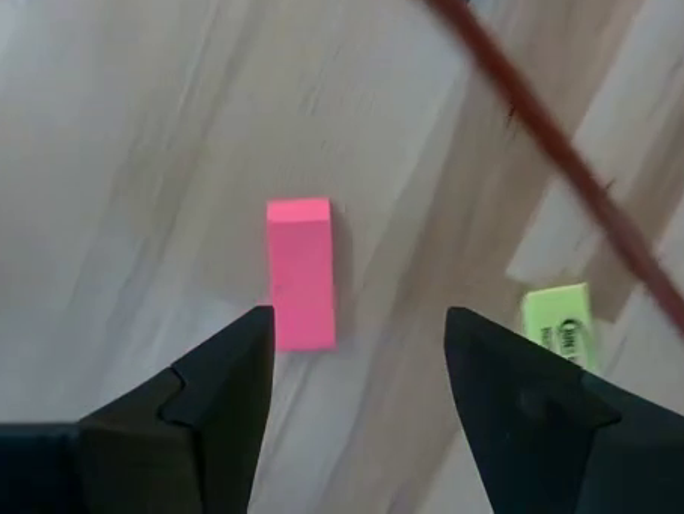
Operator: What direction, left or right, puts the gripper in line with the pink eraser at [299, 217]?
Robot: Left.
Operator: What is the depth value of the pink eraser?
Robot: 0.158 meters.
Operator: In the hand cam, gripper up or down to aim squarely at the pink eraser?
Robot: Up.
